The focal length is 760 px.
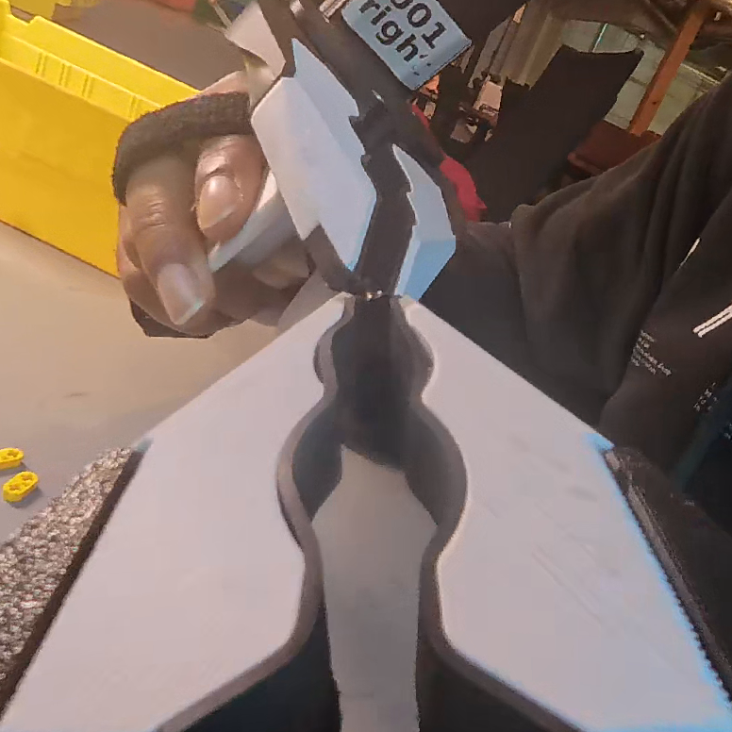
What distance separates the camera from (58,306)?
439 millimetres

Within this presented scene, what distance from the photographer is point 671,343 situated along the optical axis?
32.6 cm

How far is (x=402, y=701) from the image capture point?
0.27 metres

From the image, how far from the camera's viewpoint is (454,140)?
463.9 cm

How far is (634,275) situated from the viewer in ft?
1.29

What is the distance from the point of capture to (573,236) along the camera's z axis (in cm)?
42.4

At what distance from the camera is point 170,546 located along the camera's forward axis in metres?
0.08

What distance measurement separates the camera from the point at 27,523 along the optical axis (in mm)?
288

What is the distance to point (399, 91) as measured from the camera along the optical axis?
0.29 metres

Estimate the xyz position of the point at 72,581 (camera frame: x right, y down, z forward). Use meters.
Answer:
(-0.030, 0.022, 0.078)
